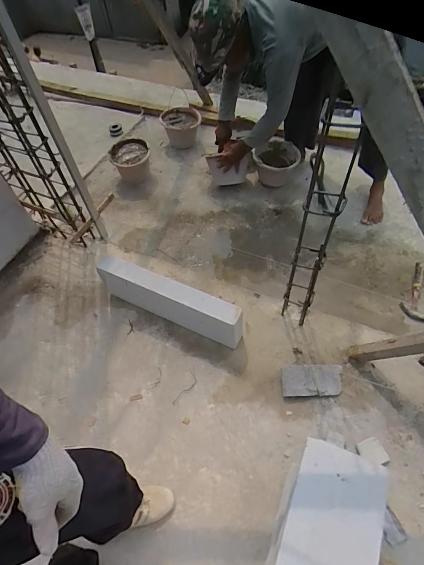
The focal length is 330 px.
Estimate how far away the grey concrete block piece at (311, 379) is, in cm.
112.0
